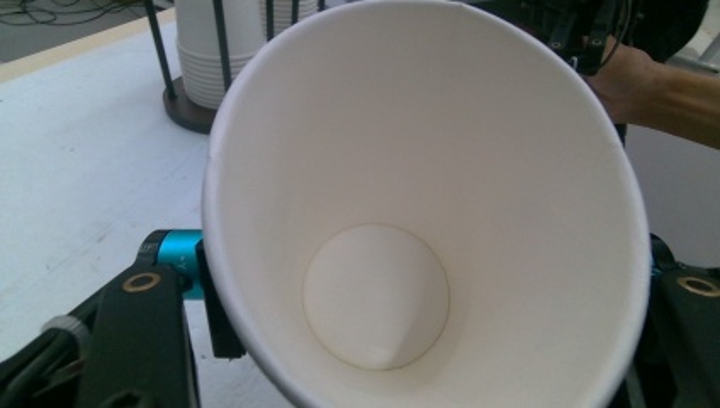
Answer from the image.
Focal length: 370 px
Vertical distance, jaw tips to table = 4.5 inches.
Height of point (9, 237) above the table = 0.0 inches.
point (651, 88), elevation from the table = 3.7 inches.
